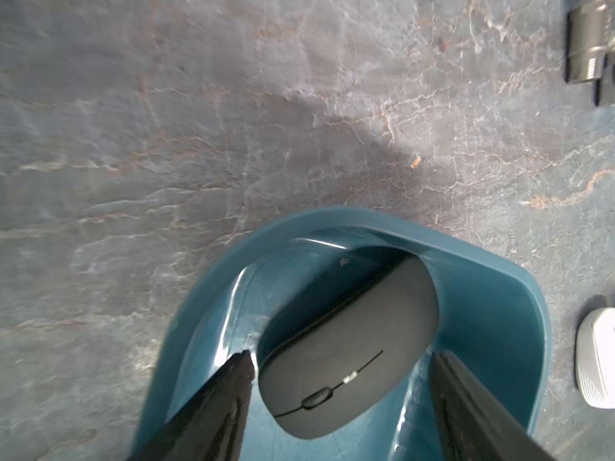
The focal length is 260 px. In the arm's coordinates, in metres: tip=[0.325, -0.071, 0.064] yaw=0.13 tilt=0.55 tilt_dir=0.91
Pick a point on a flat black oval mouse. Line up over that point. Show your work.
Flat black oval mouse: pixel (362, 327)
Spot straight below the gripper: (309, 328)
Error right in the picture ≈ 0.027 m
Error up in the picture ≈ -0.003 m
Picture right, in the arm's axes = (cos(yaw), sin(yaw)) = (cos(0.13), sin(0.13)) = (0.992, 0.130)
Picture up, in the arm's axes = (-sin(yaw), cos(yaw)) = (-0.130, 0.992)
Move = error right · picture right + error up · picture up = 0.027 · (0.992, 0.130) + (-0.003) · (-0.130, 0.992) = (0.027, 0.001) m
Target = tip + move = (0.325, -0.071) + (0.027, 0.001) = (0.352, -0.070) m
Length of the move = √(0.027² + 0.001²) = 0.027 m
Already lined up (within 0.02 m)? 0.027 ≥ 0.02, so no
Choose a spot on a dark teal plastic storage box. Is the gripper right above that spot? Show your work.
Dark teal plastic storage box: pixel (487, 262)
Spot straight below the gripper: (309, 328)
Error right in the picture ≈ 0.059 m
Error up in the picture ≈ 0.036 m
Picture right, in the arm's axes = (cos(yaw), sin(yaw)) = (cos(0.13), sin(0.13)) = (0.992, 0.130)
Picture up, in the arm's axes = (-sin(yaw), cos(yaw)) = (-0.130, 0.992)
Move = error right · picture right + error up · picture up = 0.059 · (0.992, 0.130) + 0.036 · (-0.130, 0.992) = (0.054, 0.043) m
Target = tip + move = (0.325, -0.071) + (0.054, 0.043) = (0.379, -0.028) m
Length of the move = √(0.054² + 0.043²) = 0.069 m
Lined up (within 0.02 m)? 0.069 ≥ 0.02, so no
